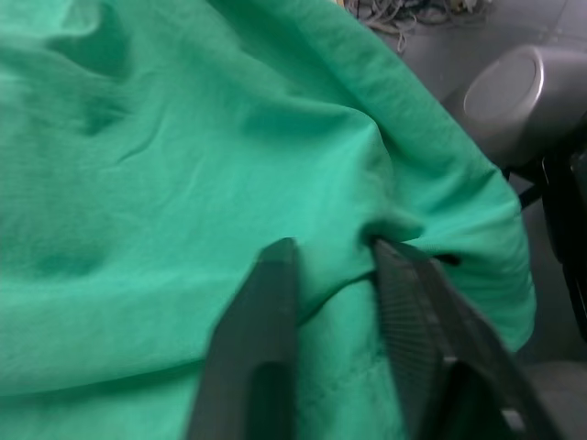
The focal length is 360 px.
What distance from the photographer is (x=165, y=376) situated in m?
0.084

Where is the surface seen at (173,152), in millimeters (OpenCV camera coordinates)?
(-38, -21, 117)

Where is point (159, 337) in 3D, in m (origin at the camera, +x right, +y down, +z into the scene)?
(-0.031, 0.028, 0.083)

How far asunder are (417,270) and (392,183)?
0.037 m

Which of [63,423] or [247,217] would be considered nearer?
[63,423]

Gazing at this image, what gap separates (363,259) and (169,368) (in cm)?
5.4

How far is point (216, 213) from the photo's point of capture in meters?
0.111

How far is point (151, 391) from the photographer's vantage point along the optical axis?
0.272ft

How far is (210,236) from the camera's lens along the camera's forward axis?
0.108m

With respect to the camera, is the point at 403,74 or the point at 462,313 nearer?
the point at 462,313

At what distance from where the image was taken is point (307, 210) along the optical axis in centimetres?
10.7

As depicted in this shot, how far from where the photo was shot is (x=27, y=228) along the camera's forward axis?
0.324ft

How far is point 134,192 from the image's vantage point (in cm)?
11.1

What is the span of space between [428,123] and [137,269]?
0.094 meters

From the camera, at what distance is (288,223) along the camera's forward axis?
4.26 inches

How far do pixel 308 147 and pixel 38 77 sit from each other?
0.307 ft

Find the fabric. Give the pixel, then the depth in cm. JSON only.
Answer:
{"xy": [184, 184], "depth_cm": 11.3}
